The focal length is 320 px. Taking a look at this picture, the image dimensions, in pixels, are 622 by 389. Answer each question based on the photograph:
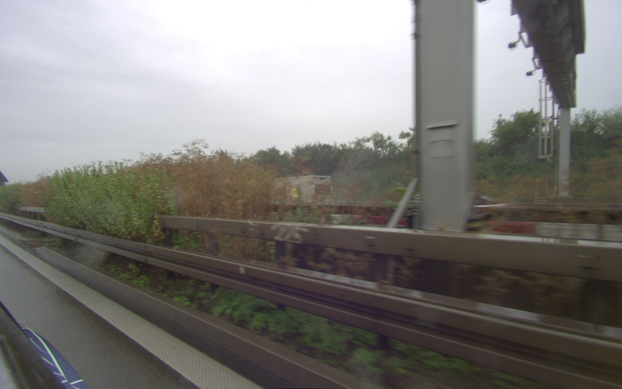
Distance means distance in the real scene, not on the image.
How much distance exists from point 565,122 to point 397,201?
19988 mm

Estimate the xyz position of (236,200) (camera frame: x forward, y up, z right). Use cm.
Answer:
(488, -11, -106)

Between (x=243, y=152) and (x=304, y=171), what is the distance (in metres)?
1.15

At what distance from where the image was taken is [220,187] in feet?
18.9

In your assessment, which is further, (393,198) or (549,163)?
(549,163)

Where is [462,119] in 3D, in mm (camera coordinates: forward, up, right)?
(3298, 735, 1594)

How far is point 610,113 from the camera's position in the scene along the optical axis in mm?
21661

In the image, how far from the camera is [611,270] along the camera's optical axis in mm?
1668

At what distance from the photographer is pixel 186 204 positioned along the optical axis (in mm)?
5381

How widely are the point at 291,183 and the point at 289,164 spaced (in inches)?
27.1

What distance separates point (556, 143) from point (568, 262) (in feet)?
87.7

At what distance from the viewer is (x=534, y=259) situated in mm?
1868

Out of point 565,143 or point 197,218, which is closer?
point 197,218

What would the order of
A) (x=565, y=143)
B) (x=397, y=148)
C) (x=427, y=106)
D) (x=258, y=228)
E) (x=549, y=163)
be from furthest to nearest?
(x=397, y=148) → (x=549, y=163) → (x=565, y=143) → (x=258, y=228) → (x=427, y=106)

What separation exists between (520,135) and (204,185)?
2490 centimetres

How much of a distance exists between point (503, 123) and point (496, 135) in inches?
56.8

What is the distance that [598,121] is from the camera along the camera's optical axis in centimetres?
2158

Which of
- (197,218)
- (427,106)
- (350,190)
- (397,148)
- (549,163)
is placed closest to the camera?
(427,106)

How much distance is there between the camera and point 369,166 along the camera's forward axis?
106ft

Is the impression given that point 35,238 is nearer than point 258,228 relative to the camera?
No

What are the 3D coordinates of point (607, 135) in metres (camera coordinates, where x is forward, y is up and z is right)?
(22.08, 3.80, 20.63)

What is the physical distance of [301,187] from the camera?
226 inches

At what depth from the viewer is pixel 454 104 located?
3.36m
